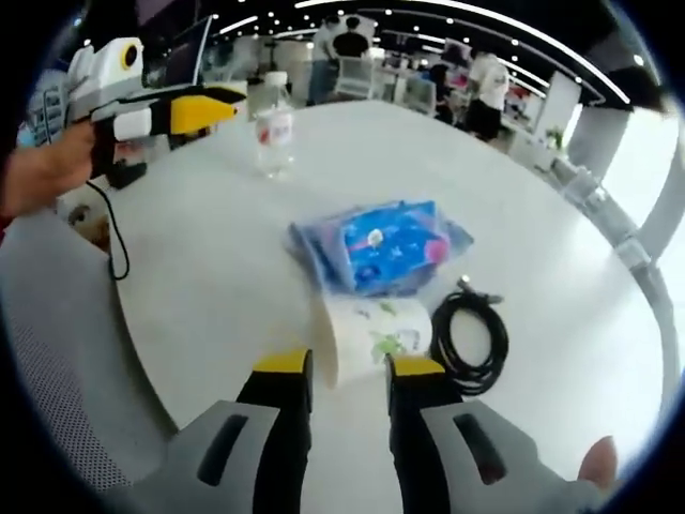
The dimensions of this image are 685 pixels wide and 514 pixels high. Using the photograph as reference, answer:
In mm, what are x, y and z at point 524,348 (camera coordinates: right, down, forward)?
(218, 118, 197)

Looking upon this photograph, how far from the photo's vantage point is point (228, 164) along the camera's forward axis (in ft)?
1.244

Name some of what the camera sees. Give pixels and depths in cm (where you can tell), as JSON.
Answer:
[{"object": "coiled black cable", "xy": [471, 337]}, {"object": "white desk", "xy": [215, 289], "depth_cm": 20.8}, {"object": "paper roll", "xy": [375, 337], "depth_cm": 13.8}, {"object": "clear plastic bottle", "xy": [275, 130]}, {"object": "blue packet", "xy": [377, 244], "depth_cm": 23.4}]

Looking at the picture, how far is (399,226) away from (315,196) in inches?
5.74

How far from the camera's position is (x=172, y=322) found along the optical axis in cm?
17.3

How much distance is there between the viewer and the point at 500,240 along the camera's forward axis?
0.324 metres

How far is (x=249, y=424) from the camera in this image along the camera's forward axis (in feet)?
0.162

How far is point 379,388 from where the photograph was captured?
0.168 meters

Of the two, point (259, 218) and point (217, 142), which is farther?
point (217, 142)

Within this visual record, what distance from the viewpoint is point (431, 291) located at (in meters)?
0.241

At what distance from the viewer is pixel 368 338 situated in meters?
0.136

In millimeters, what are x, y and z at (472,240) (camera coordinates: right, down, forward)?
(169, -16, 274)

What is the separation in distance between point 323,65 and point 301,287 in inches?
146.72

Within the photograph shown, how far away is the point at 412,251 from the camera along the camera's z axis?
241mm

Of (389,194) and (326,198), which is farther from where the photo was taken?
(389,194)

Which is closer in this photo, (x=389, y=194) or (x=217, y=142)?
(x=389, y=194)

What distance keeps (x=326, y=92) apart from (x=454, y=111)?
195.6cm

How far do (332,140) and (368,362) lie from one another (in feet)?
1.608
